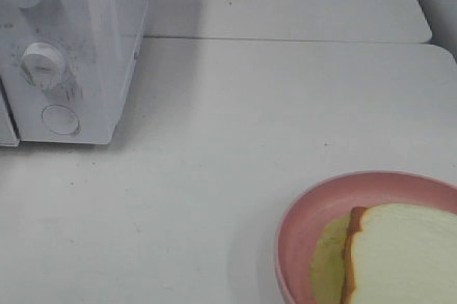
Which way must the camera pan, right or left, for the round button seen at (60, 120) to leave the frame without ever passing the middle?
Right
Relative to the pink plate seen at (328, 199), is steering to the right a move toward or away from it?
Toward
